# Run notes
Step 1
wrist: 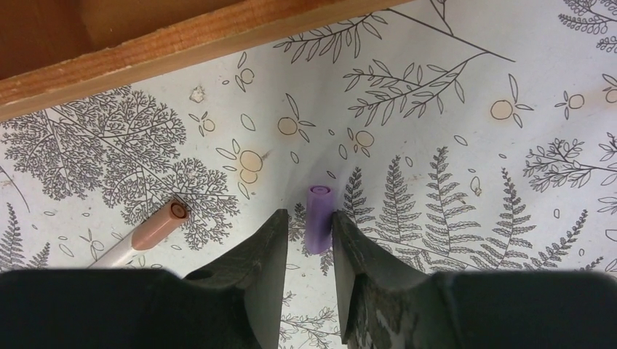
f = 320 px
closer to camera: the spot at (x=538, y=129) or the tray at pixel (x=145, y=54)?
The tray at pixel (x=145, y=54).
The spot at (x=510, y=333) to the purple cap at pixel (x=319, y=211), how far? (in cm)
11.7 cm.
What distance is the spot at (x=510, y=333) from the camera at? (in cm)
3.0 cm.
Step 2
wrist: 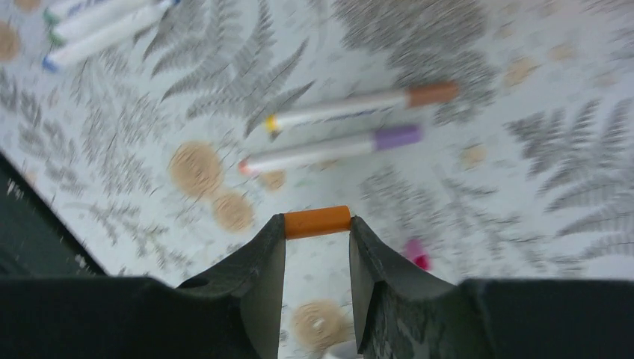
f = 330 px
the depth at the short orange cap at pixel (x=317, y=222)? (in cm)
14.4 cm.
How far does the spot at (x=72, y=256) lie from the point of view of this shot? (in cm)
25.6 cm.
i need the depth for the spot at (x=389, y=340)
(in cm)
7.0 cm.
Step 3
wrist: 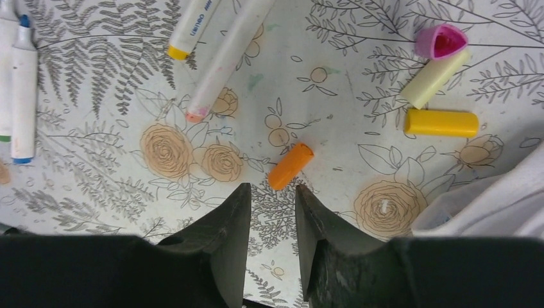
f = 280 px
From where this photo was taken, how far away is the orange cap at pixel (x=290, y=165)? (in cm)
16.3 cm.
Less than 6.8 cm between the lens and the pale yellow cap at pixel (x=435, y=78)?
No.
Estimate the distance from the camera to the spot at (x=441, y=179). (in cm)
15.0 cm.
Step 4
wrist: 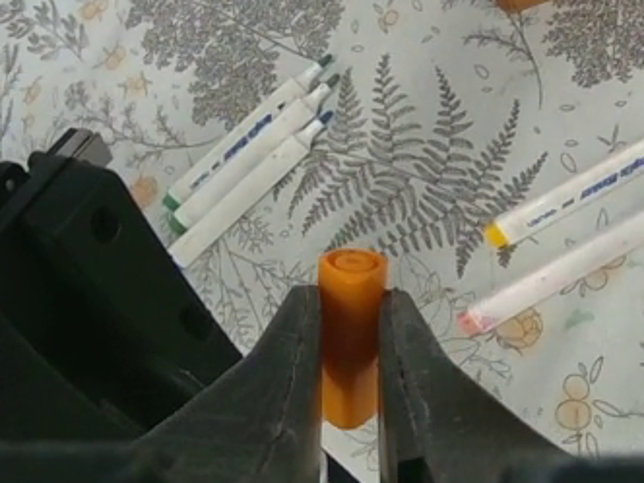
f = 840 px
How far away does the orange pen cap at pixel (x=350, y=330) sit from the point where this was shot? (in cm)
14.4 cm.
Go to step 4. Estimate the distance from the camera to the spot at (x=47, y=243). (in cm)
17.8 cm.
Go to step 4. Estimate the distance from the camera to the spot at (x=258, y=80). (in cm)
42.7 cm.
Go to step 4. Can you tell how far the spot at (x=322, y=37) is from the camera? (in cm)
41.2 cm.
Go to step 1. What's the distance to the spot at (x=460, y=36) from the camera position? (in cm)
11.8 cm.
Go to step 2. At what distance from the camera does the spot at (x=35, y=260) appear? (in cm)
25.9 cm.
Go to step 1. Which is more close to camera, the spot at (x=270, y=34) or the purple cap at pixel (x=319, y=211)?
The spot at (x=270, y=34).
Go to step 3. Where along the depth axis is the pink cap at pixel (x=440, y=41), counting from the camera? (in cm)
10.7 cm.
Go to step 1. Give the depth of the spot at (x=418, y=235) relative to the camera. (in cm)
15.2 cm.
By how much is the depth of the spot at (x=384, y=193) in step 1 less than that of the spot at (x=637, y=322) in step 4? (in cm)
15.7 cm.
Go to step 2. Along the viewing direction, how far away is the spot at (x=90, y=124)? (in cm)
24.0 cm.
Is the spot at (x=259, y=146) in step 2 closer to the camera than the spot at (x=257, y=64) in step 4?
Yes.
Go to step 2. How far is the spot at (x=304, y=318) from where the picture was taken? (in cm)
24.0 cm.
